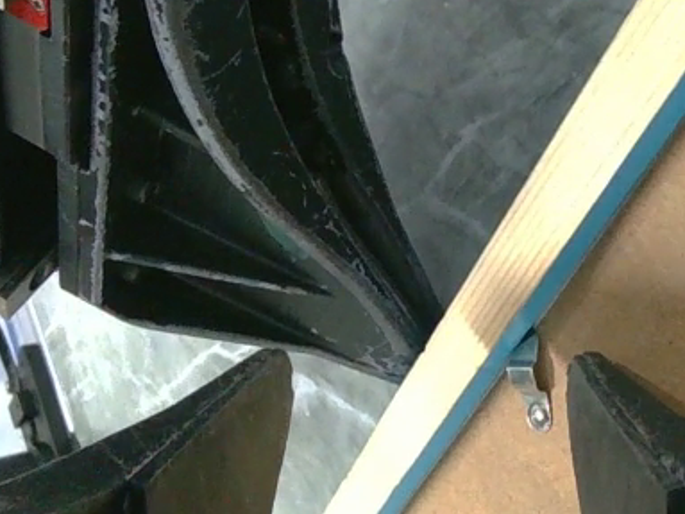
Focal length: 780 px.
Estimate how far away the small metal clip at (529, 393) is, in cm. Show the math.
Real span ≈ 1.9 cm
Endpoints: (520, 343), (536, 431)
Span in the image = √((536 - 520)² + (431 - 343)²) = 89 px
Distance from the camera = focal length × real span / span in the image = 780 × 1.9 / 89 = 16.7 cm
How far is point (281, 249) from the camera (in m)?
0.166
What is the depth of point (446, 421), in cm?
17.5
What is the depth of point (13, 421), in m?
0.529
